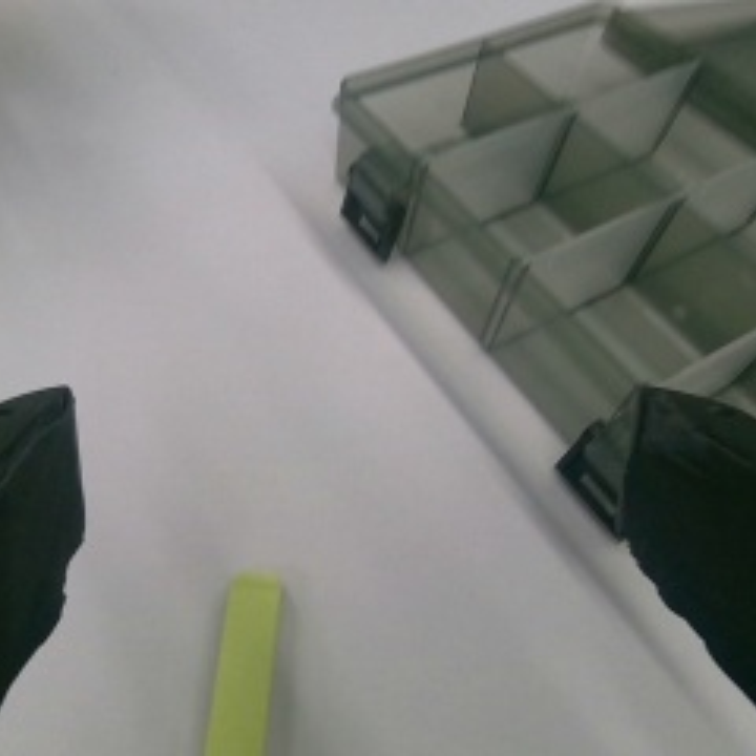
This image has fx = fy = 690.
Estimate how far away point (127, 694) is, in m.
0.167
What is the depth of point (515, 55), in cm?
26.4
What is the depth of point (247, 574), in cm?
17.9
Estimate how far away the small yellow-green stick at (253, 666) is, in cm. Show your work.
Real size ≈ 1.3 cm
Opposite edges: (219, 661), (272, 669)
Apparent size = sqrt((272 - 219)^2 + (669 - 661)^2) = 54 px
Depth = focal length * real size / apparent size = 690 * 1.3 / 54 = 16.6 cm
